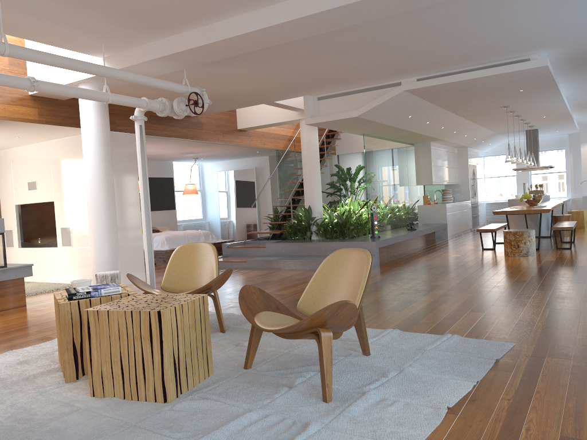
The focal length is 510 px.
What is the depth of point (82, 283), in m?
3.646
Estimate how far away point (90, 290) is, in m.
3.470
